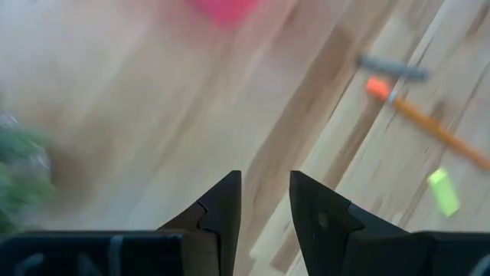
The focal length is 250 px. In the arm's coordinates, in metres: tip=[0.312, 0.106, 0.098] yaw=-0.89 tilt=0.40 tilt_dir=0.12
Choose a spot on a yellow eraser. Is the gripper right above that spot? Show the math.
Yellow eraser: at (439, 181)
Going straight down, the gripper lands at: (230, 159)
Offset right in the picture ~ 0.231 m
Offset up in the picture ~ -0.028 m
Picture right, in the arm's axes = (cos(yaw), sin(yaw)) = (cos(-0.89), sin(-0.89)) = (0.629, -0.777)
Picture up, in the arm's axes = (-sin(yaw), cos(yaw)) = (0.777, 0.629)
Move = offset right * picture right + offset up * picture up = 0.231 * (0.629, -0.777) + (-0.028) * (0.777, 0.629) = (0.124, -0.197) m
Target = tip + move = (0.312, 0.106) + (0.124, -0.197) = (0.436, -0.091) m
Distance to move = sqrt(0.124**2 + (-0.197)**2) = 0.233 m
Lined up (within 0.02 m)? 0.233 >= 0.02, so no
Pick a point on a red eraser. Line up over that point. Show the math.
Red eraser: at (232, 11)
Going straight down, the gripper lands at: (230, 159)
Offset right in the picture ~ 0.001 m
Offset up in the picture ~ 0.130 m
Picture right, in the arm's axes = (cos(yaw), sin(yaw)) = (cos(-0.89), sin(-0.89)) = (0.629, -0.777)
Picture up, in the arm's axes = (-sin(yaw), cos(yaw)) = (0.777, 0.629)
Move = offset right * picture right + offset up * picture up = 0.001 * (0.629, -0.777) + 0.130 * (0.777, 0.629) = (0.102, 0.081) m
Target = tip + move = (0.312, 0.106) + (0.102, 0.081) = (0.414, 0.187) m
Distance to move = sqrt(0.102**2 + 0.081**2) = 0.130 m
Already lined up (within 0.02 m)? 0.130 >= 0.02, so no
